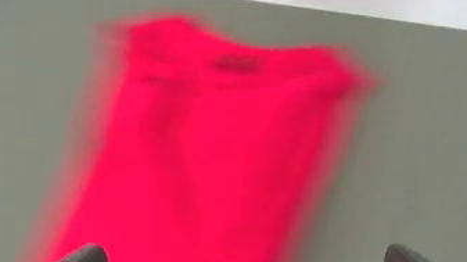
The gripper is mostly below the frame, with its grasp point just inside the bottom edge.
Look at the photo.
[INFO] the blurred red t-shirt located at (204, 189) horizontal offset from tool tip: Left: 4.0 cm
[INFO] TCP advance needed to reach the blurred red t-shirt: 19.9 cm
